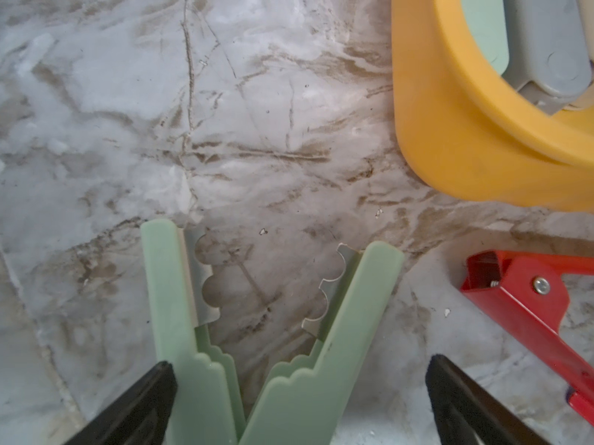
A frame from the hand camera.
**Which of the marble-patterned tabletop @ 98,154 and the red plastic pliers @ 514,285 is at the greater distance from the camera?**
the marble-patterned tabletop

**how far away is the mint-green plastic pruning pliers @ 352,304 from the camera in this shot
Use inches.**
about 4.0 in

**how far away is the spot at pixel 375,228 from the camera in this shot
Use inches.**
about 5.4 in

**The spot at pixel 131,373: more than 2.4 in from the lens or not? (yes/no)**
yes

**Please compute the straight-line distance between the spot at pixel 313,55 and the mint-green plastic pruning pliers @ 352,304. Use inches.**
about 5.7 in

